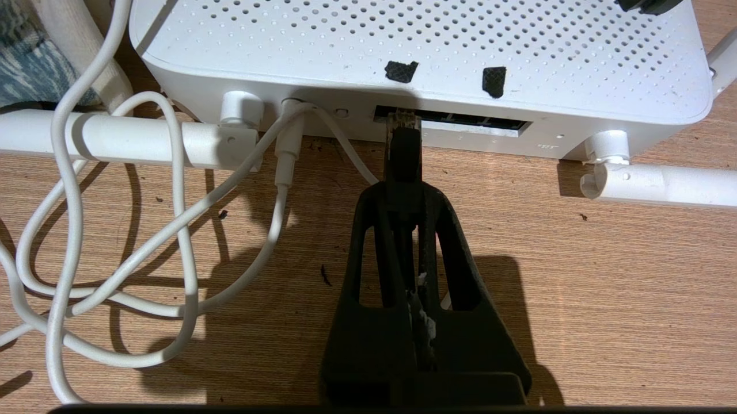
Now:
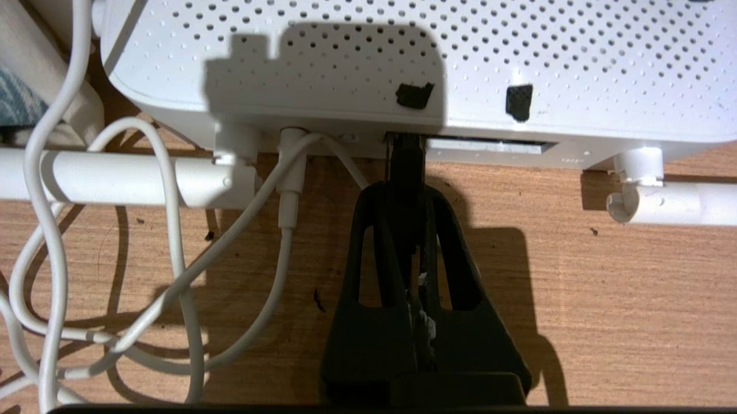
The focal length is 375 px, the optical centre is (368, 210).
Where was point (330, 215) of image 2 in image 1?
[332, 196]
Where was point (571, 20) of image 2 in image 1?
[539, 18]
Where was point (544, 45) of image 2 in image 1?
[516, 36]
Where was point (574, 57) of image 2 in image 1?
[543, 47]
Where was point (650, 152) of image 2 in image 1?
[616, 134]
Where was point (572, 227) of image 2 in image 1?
[562, 212]
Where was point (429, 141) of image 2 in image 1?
[423, 122]
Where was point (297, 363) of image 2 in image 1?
[298, 334]
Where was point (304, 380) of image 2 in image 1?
[304, 352]
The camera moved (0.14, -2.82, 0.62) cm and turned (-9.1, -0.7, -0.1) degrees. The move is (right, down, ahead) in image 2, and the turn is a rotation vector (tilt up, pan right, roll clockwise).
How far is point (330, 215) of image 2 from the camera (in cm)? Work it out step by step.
In image 1: (332, 196)
Lens distortion: small
With the camera's turn undone = (332, 196) rotated by (9.1, 0.7, 0.1) degrees = (336, 135)
Disparity in y = 135 - 215 = -80 px
Pixels from centre = 135 - 210 = -75 px
Depth = (focal length * move down - pixels from centre * move ahead) / disparity = (375 * (-2.82) - (-75) * 0.62) / (-80) = (-1057.5 - (-46.5)) / (-80) = -1011 / (-80) = 12.6 cm
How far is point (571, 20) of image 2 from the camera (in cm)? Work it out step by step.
In image 1: (539, 18)
Lens distortion: small
With the camera's turn undone = (539, 18) rotated by (9.1, 0.7, 0.1) degrees = (563, -66)
Disparity in y = -66 - 20 = -86 px
Pixels from centre = -66 - 210 = -276 px
Depth = (focal length * move down - pixels from centre * move ahead) / disparity = (375 * (-2.82) - (-276) * 0.62) / (-86) = (-1057.5 - (-171.12)) / (-86) = -886.38 / (-86) = 10.3 cm
